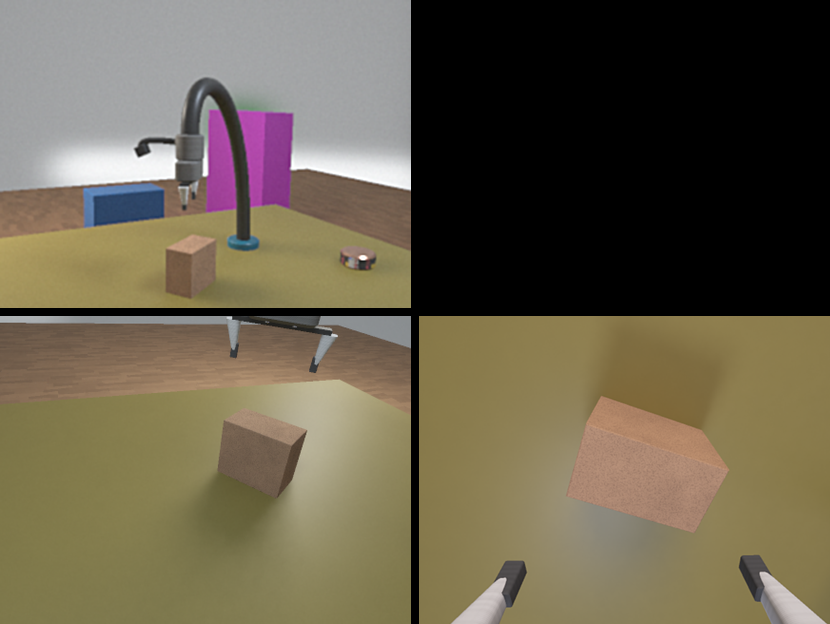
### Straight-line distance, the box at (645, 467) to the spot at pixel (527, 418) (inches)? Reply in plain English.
Best guess: 6.1 in.

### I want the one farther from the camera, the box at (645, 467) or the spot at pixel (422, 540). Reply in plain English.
The spot at pixel (422, 540).

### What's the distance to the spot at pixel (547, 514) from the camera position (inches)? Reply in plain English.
Estimated at 13.5 in.

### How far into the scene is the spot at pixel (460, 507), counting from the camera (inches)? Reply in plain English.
13.5 in or so.

